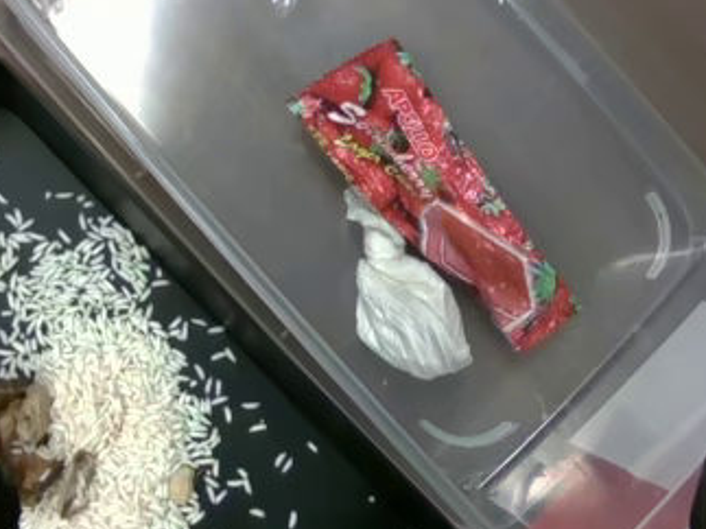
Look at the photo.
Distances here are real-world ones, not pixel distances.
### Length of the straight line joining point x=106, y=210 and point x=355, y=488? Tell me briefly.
14.6 cm or so.

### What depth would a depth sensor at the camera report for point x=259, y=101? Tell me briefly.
I'd say 29.0 cm.

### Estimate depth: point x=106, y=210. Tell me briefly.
Its depth is about 27.5 cm.

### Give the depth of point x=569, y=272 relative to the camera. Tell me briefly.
It's about 30.5 cm away.

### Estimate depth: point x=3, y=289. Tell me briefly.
Estimated at 26.5 cm.

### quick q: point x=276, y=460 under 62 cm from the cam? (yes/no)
yes

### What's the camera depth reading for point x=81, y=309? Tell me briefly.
27.0 cm, roughly.

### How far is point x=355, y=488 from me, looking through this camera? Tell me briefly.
Looks like 28.2 cm.

